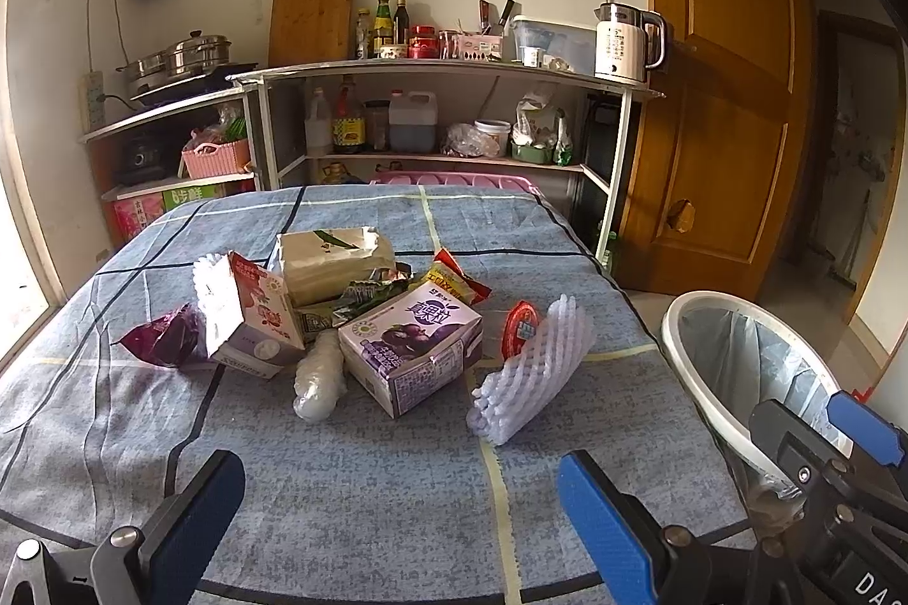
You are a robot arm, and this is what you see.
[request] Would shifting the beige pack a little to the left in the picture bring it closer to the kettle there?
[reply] no
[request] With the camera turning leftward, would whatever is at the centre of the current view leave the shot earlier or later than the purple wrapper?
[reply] earlier
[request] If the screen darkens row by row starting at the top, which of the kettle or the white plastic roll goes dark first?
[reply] the kettle
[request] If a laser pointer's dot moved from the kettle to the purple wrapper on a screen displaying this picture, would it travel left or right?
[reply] left
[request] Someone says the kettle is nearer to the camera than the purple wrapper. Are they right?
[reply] no
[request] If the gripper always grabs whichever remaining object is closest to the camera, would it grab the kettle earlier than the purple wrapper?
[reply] no
